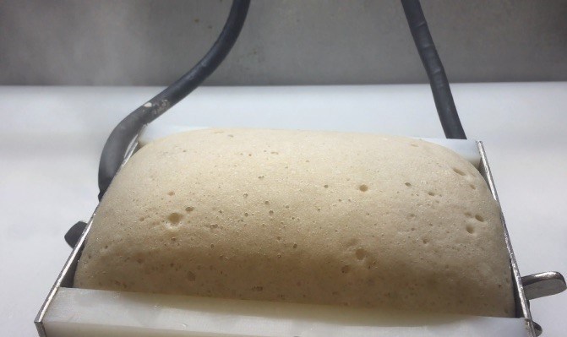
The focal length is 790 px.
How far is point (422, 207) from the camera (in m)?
0.34
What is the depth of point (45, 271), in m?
0.45
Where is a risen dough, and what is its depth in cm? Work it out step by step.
Location: (301, 224)
Edge pixels: (98, 210), (500, 234)
Size in the image = √((500 - 98)² + (234 - 210)²) = 403 px
Actual size ≈ 17.5 cm
Distance from the camera = focal length · actual size / size in the image = 790 · 17.5 / 403 = 34.3 cm
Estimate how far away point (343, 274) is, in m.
0.33
